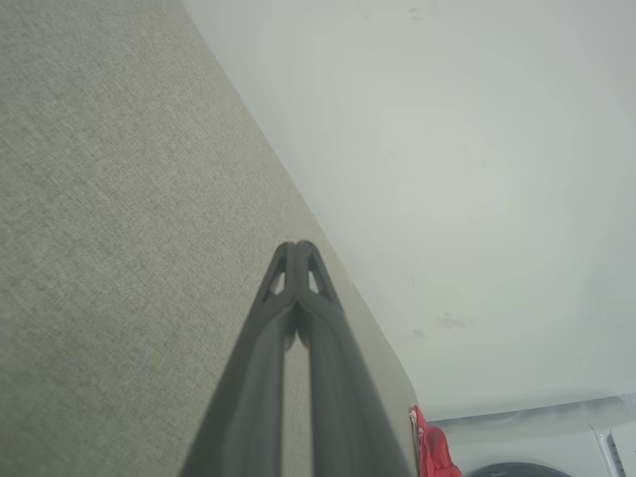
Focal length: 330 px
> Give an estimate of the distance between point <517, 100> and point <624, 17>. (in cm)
18.8 cm.
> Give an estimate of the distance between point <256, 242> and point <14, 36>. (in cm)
20.6 cm.
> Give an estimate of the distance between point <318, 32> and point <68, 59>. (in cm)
44.9 cm.
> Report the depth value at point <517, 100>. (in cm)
56.4 cm.
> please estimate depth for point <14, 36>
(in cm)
15.3 cm.
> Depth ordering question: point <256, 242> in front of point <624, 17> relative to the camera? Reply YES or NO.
YES.
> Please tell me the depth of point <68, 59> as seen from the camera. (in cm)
17.8 cm.
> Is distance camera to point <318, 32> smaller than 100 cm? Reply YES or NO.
YES.
